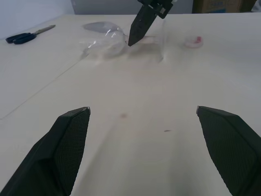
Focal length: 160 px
**Does the gap between the lens and the surface at (135, 135) exceed 320 millimetres?**
no

**Out of the surface at (22, 48) and the surface at (214, 153), which is closer in?**
the surface at (214, 153)

**Could you figure out which of the surface at (206, 111) and the surface at (166, 185) is farther away?**
the surface at (166, 185)

**the depth at the surface at (16, 40)? (Unit: millimetres) Roughly is fine. Spell it out.**
four hundred ninety-three millimetres

**Measure the straight-line distance from the surface at (166, 185) to the surface at (217, 129). (Unit: millimetres) Roughly is fine. Spell it out.**
eighty millimetres

**Tell me the distance between the surface at (135, 135) and the surface at (214, 153). (Unit: millimetres) Roughly is fine. Spell it out.**
one hundred ten millimetres

